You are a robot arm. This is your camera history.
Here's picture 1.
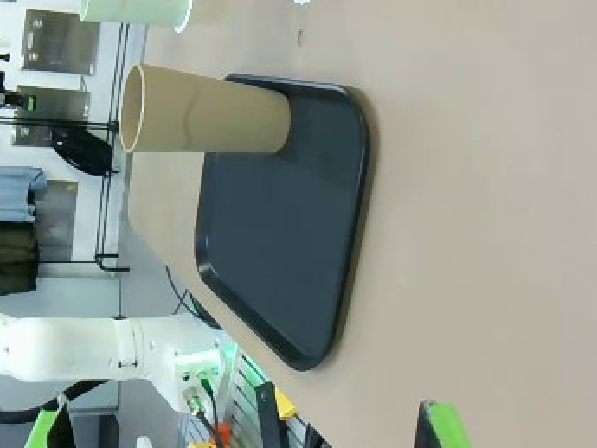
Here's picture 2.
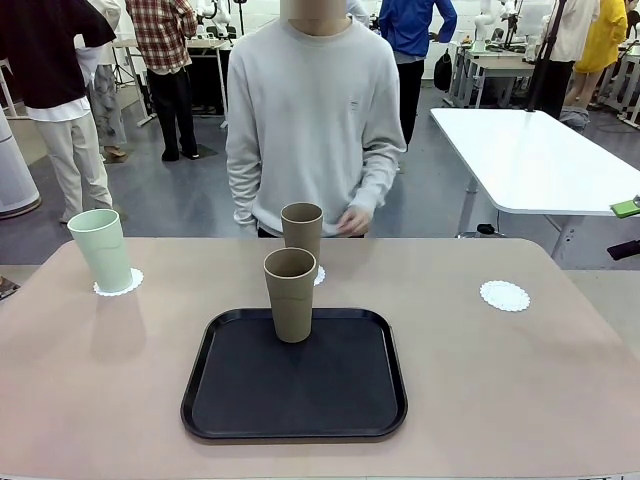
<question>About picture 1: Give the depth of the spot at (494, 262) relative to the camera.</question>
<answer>Around 0.395 metres</answer>
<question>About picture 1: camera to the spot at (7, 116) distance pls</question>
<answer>Around 3.908 metres</answer>
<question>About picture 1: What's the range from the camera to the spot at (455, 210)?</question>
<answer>Around 0.427 metres</answer>
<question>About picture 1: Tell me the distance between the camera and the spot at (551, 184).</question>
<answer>Around 0.355 metres</answer>
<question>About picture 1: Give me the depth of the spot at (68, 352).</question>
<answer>Around 0.952 metres</answer>
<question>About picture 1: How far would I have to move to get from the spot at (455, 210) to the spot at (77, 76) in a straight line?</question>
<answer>Around 4.118 metres</answer>
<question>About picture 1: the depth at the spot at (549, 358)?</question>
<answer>Around 0.349 metres</answer>
